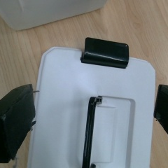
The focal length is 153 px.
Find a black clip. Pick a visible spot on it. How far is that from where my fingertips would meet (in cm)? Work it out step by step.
Where the fingertips would meet: at (94, 92), depth: about 11.2 cm
Black clip: at (105, 52), depth: about 21.2 cm
Ahead = object depth - fingertip depth = 21.2 - 11.2 = 10.0 cm
Right of the fingertips: about 2.3 cm
Down from the fingertips: about -5.0 cm
Distance = sqrt(ahead^2 + right^2 + down^2) = sqrt(10.0^2 + 2.3^2 + (-5.0)^2) = 11.4 cm
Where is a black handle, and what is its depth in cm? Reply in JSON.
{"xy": [90, 131], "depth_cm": 17.6}
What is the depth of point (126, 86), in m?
0.226
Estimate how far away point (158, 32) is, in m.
0.272
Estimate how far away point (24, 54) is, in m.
0.230
